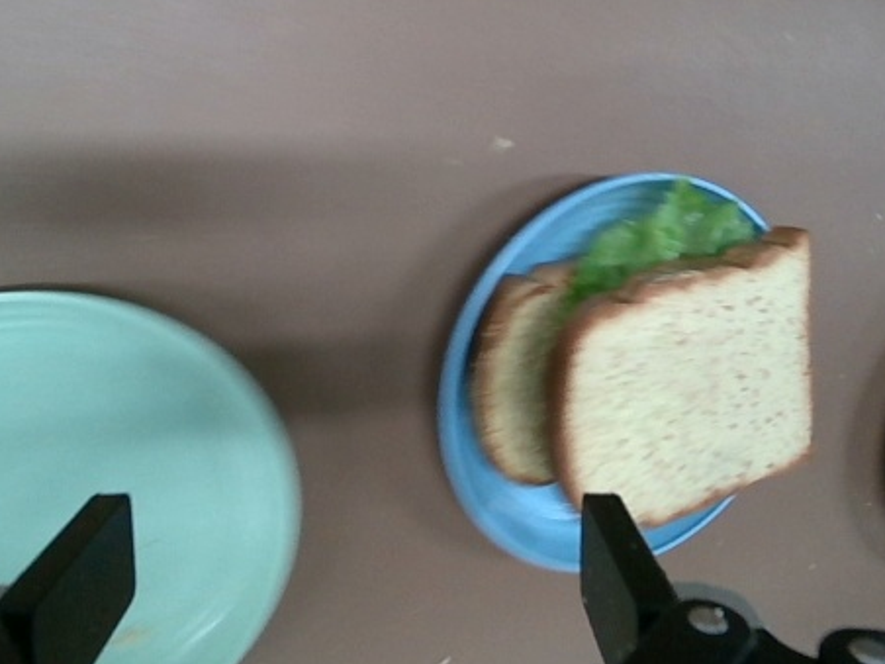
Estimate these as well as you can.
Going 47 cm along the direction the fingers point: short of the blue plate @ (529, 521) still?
Nope.
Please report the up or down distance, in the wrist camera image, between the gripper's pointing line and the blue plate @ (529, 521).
Down: 10.0 cm.
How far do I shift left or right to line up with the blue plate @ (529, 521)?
Right: 6.9 cm.
